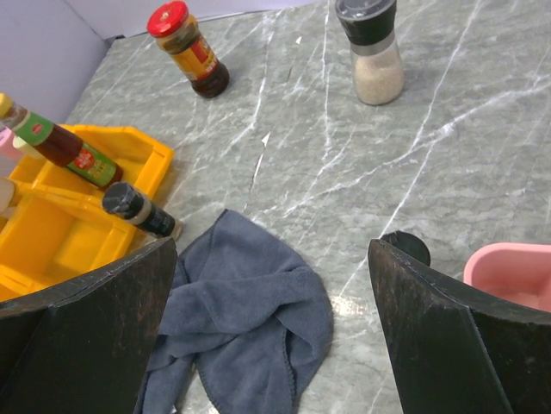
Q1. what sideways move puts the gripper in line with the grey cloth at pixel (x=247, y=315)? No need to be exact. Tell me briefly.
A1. 30 millimeters to the left, more or less.

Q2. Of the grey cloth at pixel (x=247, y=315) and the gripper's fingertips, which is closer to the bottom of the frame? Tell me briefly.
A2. The grey cloth at pixel (x=247, y=315) is closer to the bottom edge than the gripper's fingertips.

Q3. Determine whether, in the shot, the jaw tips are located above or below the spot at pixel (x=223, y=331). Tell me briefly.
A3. The jaw tips appear above the spot at pixel (x=223, y=331) in the shot.

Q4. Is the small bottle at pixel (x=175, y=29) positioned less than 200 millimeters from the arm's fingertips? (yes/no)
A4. no

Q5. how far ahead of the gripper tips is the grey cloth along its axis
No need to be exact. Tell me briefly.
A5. 53 millimeters ahead.

